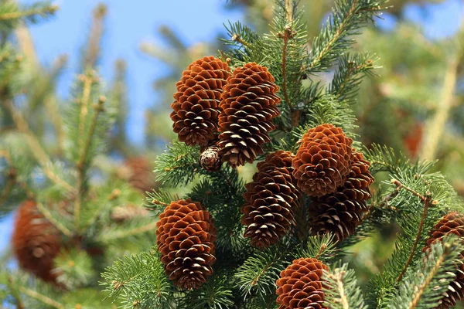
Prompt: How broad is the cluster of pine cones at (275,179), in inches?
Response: About 7.2 inches.

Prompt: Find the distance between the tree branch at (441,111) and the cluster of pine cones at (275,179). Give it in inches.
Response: Around 27.1 inches.

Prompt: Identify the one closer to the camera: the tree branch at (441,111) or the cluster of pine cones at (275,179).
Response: That's the cluster of pine cones.

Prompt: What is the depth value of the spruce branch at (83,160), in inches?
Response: About 42.9 inches.

